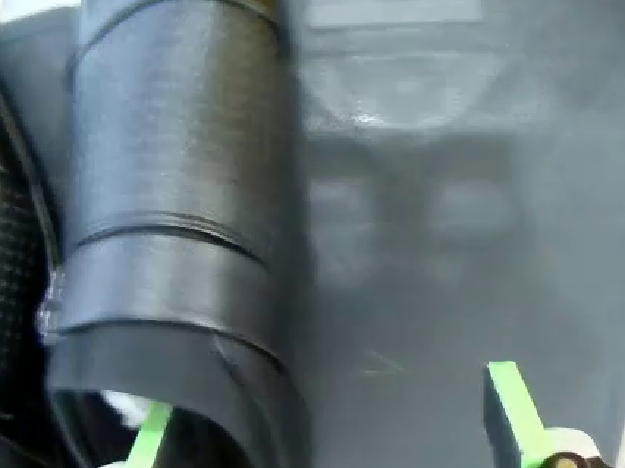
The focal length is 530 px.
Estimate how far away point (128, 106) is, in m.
0.149
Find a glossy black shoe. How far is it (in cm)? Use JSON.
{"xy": [167, 308], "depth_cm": 12.6}
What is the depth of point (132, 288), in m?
0.127
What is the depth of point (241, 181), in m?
0.149
